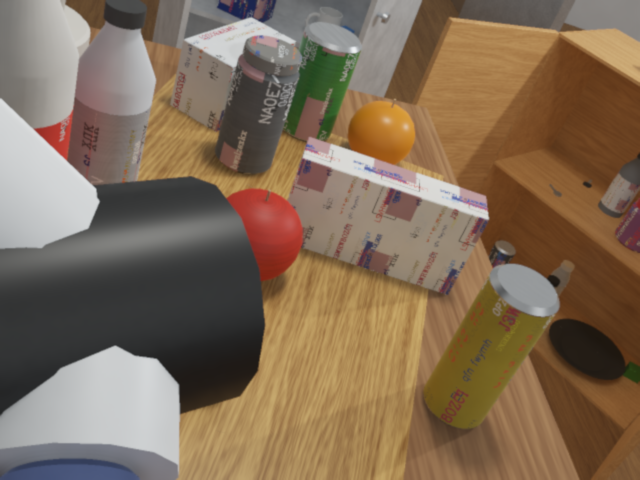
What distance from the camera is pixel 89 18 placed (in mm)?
2402

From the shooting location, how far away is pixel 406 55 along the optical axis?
2.985 meters

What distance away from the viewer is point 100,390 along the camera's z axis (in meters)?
0.264

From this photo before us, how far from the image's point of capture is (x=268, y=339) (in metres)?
0.599

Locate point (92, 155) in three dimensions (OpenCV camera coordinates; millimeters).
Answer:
(-181, -67, 596)

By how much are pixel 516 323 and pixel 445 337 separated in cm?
15.9

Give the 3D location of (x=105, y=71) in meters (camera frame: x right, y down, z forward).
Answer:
(-0.160, -0.126, 0.559)

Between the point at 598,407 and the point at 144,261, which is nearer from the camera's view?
the point at 144,261

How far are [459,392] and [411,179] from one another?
207mm

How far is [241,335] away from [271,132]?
0.461 metres

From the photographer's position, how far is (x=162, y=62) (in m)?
0.912

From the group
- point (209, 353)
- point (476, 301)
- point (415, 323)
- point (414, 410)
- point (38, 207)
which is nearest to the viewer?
point (38, 207)

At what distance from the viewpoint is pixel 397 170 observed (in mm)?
683

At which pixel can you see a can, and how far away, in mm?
[321,80], 814 mm

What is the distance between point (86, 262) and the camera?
275 mm

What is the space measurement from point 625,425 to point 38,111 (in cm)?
153.0

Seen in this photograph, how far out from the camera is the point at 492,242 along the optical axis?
80.75 inches

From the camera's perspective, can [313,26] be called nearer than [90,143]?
No
